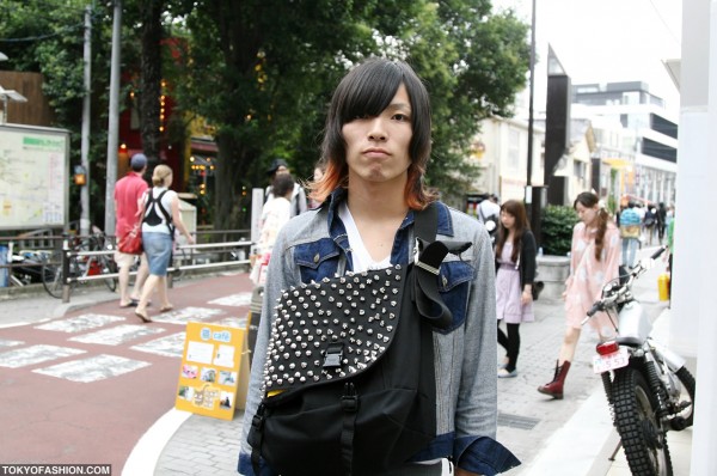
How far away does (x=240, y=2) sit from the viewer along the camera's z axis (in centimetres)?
1809

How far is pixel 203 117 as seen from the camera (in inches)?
810

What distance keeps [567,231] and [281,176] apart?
1064cm

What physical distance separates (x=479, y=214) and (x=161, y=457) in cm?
1084

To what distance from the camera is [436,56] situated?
84.7 feet

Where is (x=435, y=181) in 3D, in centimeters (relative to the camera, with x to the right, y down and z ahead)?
(346, -255, 3303)

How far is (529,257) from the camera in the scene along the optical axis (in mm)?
7586

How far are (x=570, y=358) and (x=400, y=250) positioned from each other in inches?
212

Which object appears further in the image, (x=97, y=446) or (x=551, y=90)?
(x=551, y=90)

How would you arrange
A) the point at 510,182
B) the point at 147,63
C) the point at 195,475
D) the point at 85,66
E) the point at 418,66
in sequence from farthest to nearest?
the point at 510,182 → the point at 418,66 → the point at 85,66 → the point at 147,63 → the point at 195,475

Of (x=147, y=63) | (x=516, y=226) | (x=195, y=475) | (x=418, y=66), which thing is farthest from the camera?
(x=418, y=66)

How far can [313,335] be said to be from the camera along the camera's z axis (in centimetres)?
180

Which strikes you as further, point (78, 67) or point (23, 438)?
point (78, 67)

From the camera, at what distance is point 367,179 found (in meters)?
2.01

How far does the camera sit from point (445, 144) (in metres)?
30.3

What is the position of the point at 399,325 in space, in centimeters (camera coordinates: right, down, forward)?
(10, 21, 177)

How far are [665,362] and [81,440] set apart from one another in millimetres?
4061

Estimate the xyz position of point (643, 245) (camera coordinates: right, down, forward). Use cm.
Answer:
(1368, 37, 3534)

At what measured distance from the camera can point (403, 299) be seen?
180cm

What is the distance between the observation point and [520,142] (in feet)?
156

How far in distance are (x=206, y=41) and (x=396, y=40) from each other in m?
6.03

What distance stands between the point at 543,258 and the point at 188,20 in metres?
11.7

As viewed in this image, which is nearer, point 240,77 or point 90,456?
point 90,456
